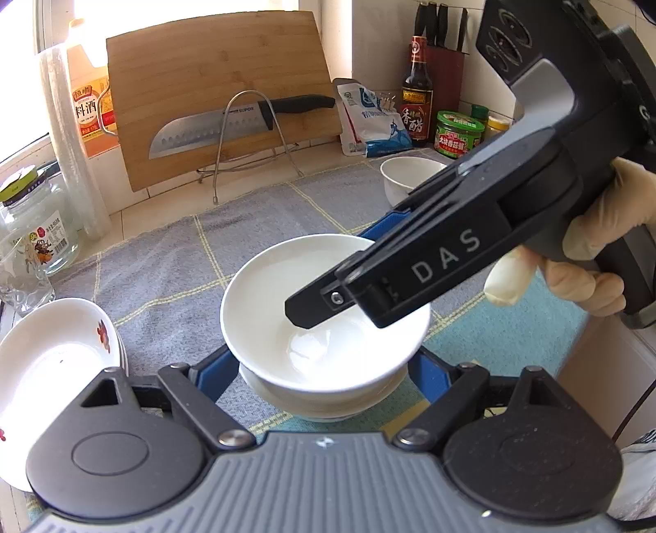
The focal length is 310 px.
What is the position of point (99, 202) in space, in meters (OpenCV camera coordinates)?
(-0.338, -0.110, 0.358)

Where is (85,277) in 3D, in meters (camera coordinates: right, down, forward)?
(-0.305, 0.002, 0.301)

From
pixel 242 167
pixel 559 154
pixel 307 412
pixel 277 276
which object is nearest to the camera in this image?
pixel 559 154

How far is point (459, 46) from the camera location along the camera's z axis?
48.6 cm

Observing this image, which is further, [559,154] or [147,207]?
[147,207]

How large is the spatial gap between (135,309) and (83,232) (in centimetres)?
22.4

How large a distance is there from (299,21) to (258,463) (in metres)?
0.588

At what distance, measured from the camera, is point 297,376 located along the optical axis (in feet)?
0.513

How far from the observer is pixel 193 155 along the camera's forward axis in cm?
37.8

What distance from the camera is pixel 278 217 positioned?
378mm

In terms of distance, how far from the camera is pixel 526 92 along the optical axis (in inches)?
4.08

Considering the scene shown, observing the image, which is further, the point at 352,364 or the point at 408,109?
the point at 408,109

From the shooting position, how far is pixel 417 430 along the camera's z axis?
0.208 feet

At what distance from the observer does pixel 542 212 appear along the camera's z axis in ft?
0.215

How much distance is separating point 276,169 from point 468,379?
48.1 centimetres

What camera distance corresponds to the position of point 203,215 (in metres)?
0.386

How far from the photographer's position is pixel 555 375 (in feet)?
0.671

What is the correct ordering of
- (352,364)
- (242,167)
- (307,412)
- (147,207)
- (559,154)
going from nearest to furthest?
(559,154), (307,412), (352,364), (147,207), (242,167)

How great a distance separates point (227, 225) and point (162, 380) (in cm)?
31.2

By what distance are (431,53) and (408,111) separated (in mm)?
148

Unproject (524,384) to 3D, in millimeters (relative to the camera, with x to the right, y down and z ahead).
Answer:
(62, 34, 76)

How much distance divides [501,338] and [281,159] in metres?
0.467

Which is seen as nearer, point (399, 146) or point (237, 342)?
point (237, 342)
